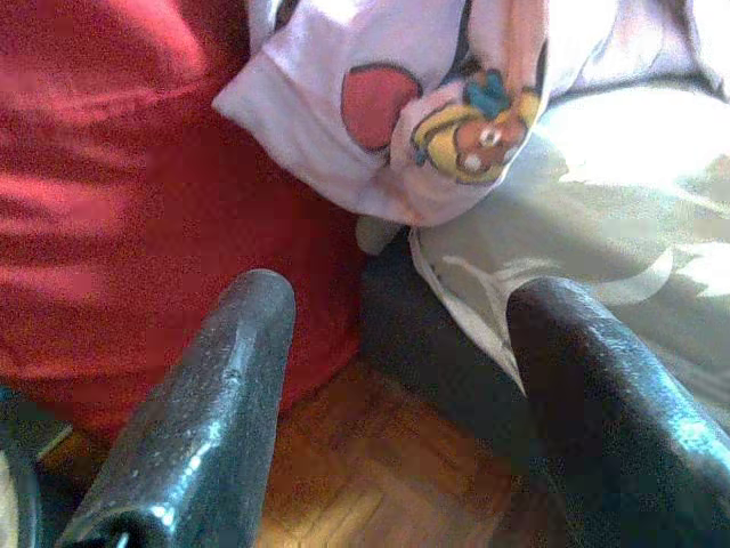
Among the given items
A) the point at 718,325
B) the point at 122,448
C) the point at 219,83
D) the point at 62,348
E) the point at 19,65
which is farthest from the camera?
the point at 62,348

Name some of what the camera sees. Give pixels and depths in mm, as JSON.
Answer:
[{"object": "wooden floor", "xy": [376, 458], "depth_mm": 590}]

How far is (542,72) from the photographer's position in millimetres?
242

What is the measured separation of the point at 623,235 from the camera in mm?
282

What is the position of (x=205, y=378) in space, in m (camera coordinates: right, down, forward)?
(-0.022, 0.015, 0.064)

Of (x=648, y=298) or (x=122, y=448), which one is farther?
(x=648, y=298)

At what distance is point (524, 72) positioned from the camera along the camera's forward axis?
0.826 feet

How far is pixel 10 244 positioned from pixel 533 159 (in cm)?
33.2

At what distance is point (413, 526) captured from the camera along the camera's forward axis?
1.787 feet

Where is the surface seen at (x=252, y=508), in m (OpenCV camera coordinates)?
(-0.017, 0.036, 0.070)

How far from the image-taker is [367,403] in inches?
24.87

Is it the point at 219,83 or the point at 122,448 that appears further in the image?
the point at 219,83

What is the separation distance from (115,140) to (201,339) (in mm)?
260

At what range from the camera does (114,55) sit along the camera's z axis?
245mm

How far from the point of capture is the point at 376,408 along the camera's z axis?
24.71 inches

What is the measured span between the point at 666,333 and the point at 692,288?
34 mm

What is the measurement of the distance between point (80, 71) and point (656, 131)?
34.1cm

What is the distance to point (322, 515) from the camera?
1.822 ft
